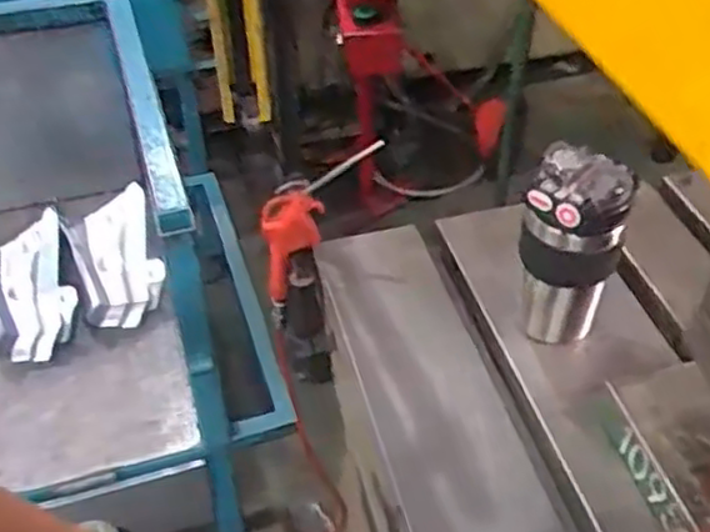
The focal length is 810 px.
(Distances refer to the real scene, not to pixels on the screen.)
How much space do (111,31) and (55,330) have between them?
1.407 feet

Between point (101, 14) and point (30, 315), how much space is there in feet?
1.461

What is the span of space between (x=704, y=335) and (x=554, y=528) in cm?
32.1

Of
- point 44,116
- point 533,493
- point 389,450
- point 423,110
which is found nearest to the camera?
point 533,493

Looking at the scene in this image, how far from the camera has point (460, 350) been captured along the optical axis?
0.757 metres

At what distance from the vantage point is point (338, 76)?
80.08 inches

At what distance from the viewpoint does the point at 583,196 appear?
0.636 meters

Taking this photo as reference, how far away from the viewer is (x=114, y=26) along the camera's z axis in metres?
1.132

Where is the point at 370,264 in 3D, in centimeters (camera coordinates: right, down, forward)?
(1.6, -0.2, 84.6)

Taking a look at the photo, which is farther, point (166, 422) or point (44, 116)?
point (44, 116)

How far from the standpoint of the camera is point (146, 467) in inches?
41.60

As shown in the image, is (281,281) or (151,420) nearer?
(281,281)

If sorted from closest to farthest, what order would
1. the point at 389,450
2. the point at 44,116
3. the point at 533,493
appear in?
1. the point at 533,493
2. the point at 389,450
3. the point at 44,116

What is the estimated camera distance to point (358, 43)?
169.4cm

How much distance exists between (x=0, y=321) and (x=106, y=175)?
303 mm

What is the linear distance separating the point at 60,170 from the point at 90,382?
0.379 m

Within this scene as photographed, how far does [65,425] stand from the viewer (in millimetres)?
1163

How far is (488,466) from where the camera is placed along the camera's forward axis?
664mm

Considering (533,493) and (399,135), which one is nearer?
(533,493)

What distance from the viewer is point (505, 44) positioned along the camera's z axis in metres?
2.161

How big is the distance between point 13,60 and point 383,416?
2.842 ft

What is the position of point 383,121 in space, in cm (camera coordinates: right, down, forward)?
(8.1, -41.4, 231.8)

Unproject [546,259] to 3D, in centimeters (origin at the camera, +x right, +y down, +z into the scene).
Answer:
(16.3, -0.6, 69.1)
